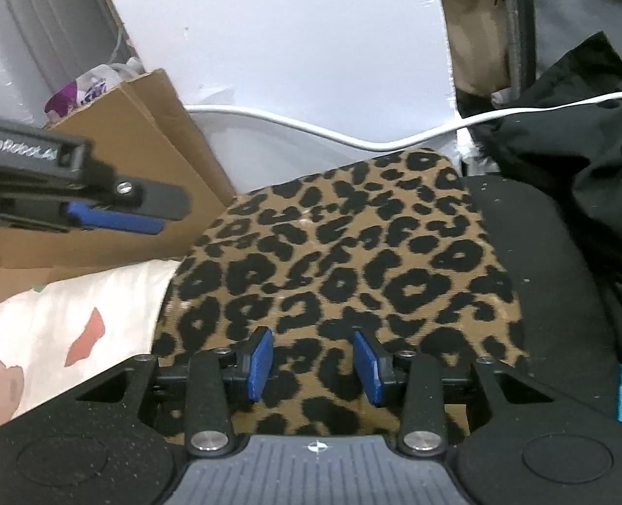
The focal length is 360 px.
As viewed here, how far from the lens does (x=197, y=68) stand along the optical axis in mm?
242

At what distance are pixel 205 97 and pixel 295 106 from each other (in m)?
0.073

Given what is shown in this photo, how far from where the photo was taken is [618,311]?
0.535ft

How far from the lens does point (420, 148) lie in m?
0.262

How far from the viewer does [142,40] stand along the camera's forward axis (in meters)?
0.226

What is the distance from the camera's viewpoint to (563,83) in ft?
0.970

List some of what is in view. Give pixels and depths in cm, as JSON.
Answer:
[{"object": "white patterned sheet", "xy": [55, 339], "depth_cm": 34.6}, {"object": "black garment", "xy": [547, 290], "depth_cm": 17.5}]

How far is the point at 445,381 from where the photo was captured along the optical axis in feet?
0.270

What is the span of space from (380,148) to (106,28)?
2.002 ft

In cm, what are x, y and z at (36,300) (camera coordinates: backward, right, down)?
(-42.5, -41.0, 7.0)

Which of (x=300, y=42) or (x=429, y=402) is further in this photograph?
(x=300, y=42)

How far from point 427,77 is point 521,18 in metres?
0.179

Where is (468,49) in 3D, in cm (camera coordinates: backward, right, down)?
(-39.8, 20.8, -27.2)

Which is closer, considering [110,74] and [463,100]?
[110,74]

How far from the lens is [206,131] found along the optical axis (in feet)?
0.909

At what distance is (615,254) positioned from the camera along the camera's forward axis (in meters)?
0.177

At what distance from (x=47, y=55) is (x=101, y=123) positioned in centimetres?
39.2

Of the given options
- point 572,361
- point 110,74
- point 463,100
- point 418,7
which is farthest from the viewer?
point 463,100
